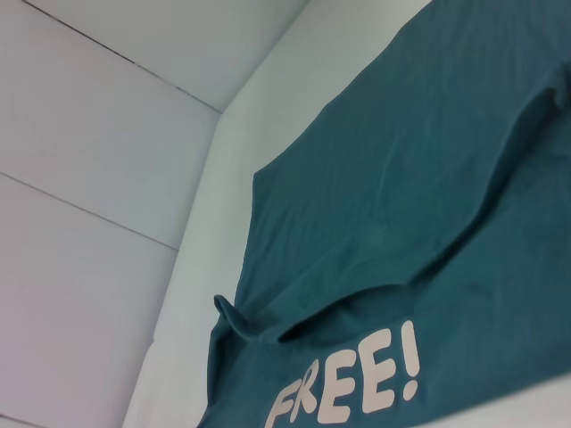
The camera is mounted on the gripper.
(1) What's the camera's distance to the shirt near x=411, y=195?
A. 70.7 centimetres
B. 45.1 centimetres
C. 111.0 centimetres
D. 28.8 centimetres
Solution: B
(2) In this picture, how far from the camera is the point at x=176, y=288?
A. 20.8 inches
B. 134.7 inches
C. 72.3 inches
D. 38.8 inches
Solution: D
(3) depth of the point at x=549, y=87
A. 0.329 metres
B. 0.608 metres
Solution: A
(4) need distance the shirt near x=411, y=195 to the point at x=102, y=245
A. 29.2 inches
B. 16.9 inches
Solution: A
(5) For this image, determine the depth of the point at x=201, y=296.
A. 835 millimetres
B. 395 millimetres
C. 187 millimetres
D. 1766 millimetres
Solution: A
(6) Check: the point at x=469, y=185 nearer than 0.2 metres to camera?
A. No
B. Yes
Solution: A
